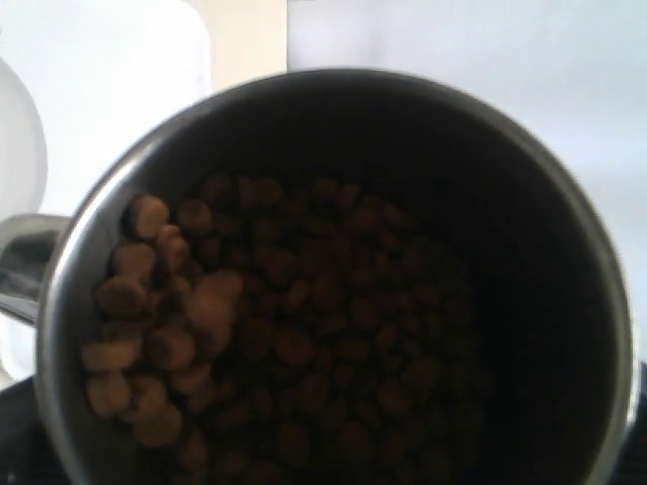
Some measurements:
Question: how far away is pixel [332, 315] from the camera in this shot
In mm, please. No need to be exact.
Answer: approx. 93 mm

Question: how far away is pixel [101, 78] from the camera in this shot
In mm, please. No need to be exact.
Answer: approx. 369 mm

Question: how far away is pixel [23, 92] from the camera in this shot
In mm, please. No need to be exact.
Answer: approx. 312 mm

Question: how far away is pixel [21, 377] from the camera in this shot
In mm, please. No need to be exact.
Answer: approx. 316 mm

Question: how far away is pixel [331, 56] from the camera in this shot
In mm, please. No need to be exact.
Answer: approx. 595 mm

Question: how far away is pixel [377, 60] from the camera in this shot
In mm, please. No need to be exact.
Answer: approx. 570 mm

